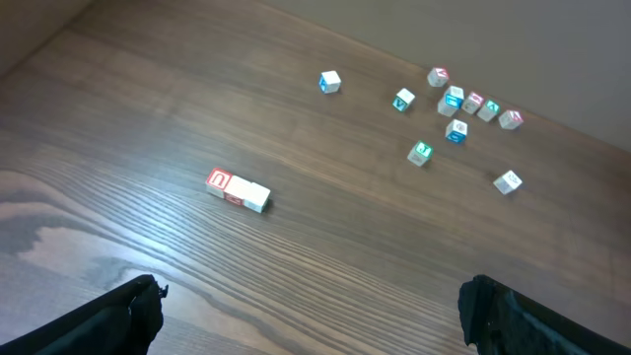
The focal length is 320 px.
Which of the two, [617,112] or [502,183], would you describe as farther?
[617,112]

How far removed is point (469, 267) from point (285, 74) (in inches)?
19.19

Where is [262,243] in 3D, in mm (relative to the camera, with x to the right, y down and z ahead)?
(-80, 96, 477)

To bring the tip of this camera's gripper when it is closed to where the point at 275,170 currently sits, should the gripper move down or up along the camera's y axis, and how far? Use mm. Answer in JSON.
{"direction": "up", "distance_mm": 48}

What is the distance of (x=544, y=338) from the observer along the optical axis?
0.065 metres

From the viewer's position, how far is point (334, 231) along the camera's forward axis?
0.508 meters

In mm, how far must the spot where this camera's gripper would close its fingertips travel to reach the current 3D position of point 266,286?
381

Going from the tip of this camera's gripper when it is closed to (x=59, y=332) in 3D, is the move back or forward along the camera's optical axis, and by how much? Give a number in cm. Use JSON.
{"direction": "back", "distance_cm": 3.4}

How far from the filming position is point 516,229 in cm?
58.4

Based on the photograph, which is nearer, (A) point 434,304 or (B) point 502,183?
(A) point 434,304

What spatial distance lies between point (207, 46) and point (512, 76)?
644 mm

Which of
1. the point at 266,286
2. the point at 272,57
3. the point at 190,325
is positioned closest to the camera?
the point at 190,325

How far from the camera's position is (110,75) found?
1.809 feet

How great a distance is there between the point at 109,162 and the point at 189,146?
0.117 m

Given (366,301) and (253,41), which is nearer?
(366,301)

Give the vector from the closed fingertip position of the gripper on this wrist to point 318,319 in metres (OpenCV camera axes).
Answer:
(0.005, 0.163, 0.351)

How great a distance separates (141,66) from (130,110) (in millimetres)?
100

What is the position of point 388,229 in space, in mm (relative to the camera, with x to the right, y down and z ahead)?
(120, 84, 530)

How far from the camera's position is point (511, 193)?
619 millimetres

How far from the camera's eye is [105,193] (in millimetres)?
461

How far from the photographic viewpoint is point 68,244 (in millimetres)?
421

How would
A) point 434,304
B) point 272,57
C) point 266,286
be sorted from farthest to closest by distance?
1. point 272,57
2. point 434,304
3. point 266,286

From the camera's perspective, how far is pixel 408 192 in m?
0.571

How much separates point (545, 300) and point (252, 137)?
0.567m

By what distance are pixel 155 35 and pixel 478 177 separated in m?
0.684

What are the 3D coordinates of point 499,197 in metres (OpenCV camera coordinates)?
(0.351, 0.037, 0.610)

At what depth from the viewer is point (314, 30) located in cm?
71.2
